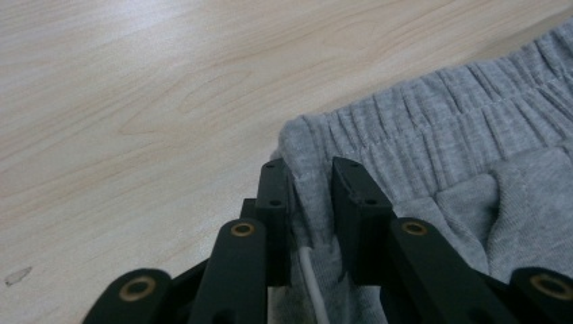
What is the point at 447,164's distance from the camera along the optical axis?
10.0 centimetres

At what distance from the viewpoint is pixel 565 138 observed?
4.05 inches

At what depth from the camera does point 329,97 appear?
13.8 centimetres

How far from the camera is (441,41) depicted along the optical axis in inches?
5.98

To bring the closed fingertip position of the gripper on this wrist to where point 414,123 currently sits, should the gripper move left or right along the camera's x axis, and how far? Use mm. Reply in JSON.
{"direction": "right", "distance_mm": 38}

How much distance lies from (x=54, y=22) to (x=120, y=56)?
0.042 metres

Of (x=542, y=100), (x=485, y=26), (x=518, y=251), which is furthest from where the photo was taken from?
(x=485, y=26)

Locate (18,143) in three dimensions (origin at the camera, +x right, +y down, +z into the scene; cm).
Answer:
(-11.5, -0.8, 12.5)

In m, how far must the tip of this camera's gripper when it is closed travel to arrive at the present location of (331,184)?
0.017

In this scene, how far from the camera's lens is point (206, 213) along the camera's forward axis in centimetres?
11.7

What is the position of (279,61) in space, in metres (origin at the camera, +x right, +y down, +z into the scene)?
(-0.004, -0.050, 0.144)

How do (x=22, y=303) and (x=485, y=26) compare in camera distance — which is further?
(x=485, y=26)

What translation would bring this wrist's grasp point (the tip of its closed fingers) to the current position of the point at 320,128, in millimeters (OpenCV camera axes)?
(3, -20, -4)

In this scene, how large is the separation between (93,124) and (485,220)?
0.159m

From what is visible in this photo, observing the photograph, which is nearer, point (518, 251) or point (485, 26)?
point (518, 251)

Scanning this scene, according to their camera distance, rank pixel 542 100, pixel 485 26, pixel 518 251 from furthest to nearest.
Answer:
pixel 485 26 > pixel 542 100 > pixel 518 251

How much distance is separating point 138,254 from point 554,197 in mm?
145

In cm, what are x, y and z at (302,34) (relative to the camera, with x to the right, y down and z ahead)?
(0.8, -6.6, 15.0)

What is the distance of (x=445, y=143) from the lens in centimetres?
10.4

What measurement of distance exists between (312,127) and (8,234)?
123 millimetres

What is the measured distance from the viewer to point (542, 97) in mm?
114

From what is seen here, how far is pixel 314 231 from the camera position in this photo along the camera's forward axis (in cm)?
9.3

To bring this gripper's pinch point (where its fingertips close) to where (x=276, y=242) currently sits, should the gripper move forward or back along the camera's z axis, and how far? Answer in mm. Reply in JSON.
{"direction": "back", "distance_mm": 38}

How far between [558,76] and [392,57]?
66mm

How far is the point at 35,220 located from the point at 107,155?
1.39 inches

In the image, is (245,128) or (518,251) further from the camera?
(245,128)

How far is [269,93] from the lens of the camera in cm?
13.7
